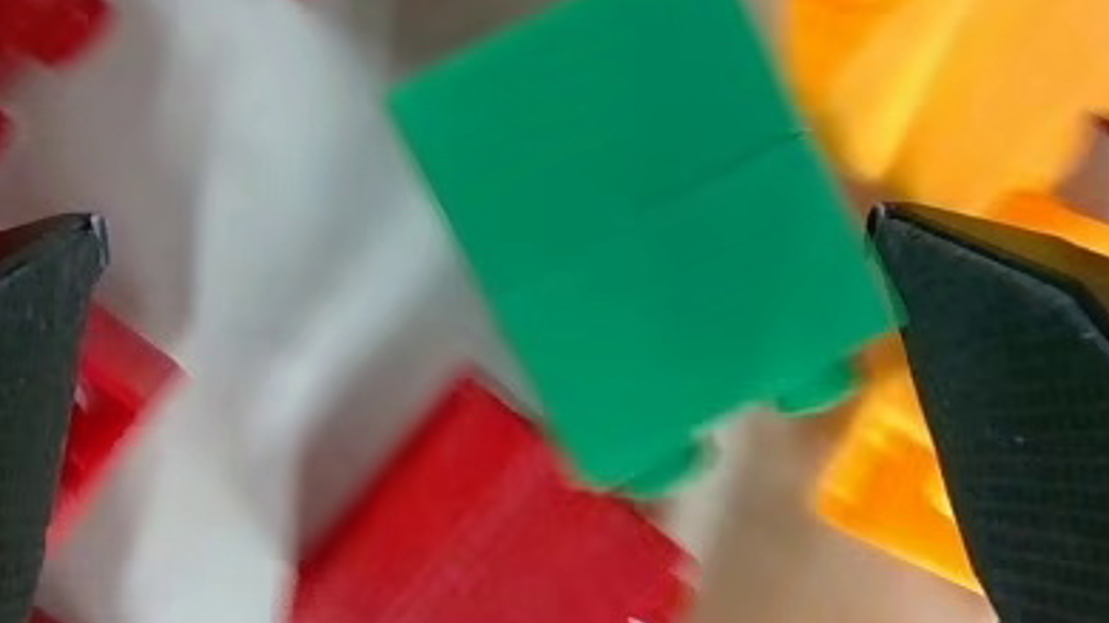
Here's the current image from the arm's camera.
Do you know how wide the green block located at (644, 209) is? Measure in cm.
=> About 2.9 centimeters
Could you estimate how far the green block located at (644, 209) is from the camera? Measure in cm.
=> About 9.1 centimeters
